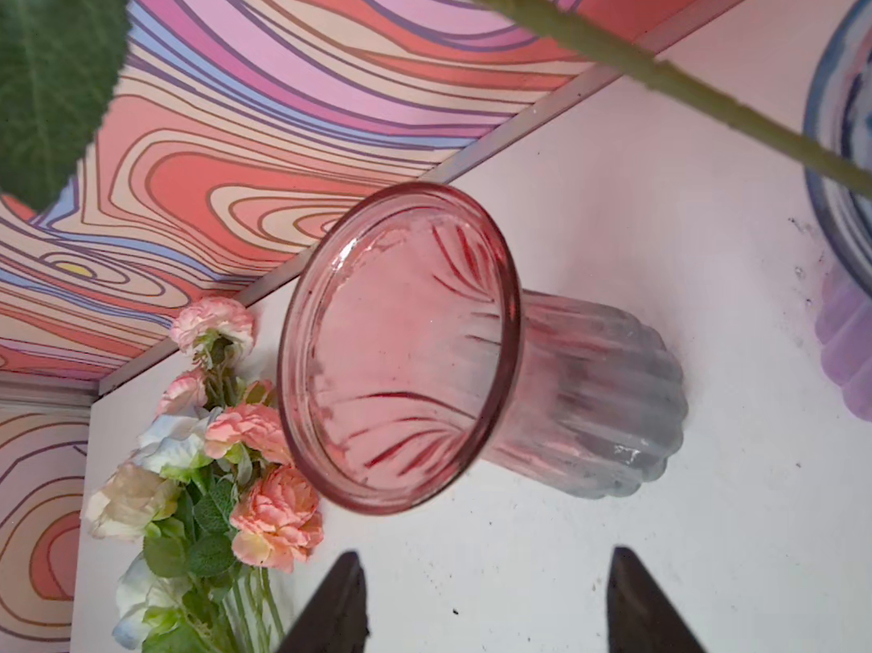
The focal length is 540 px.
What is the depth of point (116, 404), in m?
0.679
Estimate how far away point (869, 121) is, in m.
0.116
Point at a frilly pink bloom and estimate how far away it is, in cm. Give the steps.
Location: (278, 519)
Opposite edges: (249, 494), (308, 558)
Apparent span = √((308 - 249)² + (558 - 494)²) = 87 px
Physical span ≈ 6.9 cm
Distance from the camera = focal length · physical span / apparent span = 540 · 6.9 / 87 = 42.8 cm
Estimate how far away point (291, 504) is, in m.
0.428
